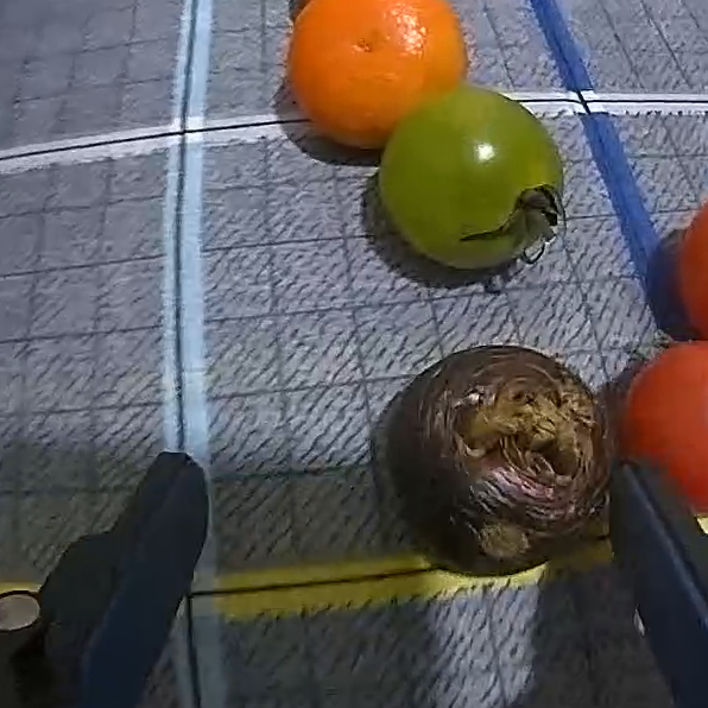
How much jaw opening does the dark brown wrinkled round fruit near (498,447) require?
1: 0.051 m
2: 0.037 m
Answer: 2
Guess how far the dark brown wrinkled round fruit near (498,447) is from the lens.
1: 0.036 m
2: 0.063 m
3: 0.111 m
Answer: 3
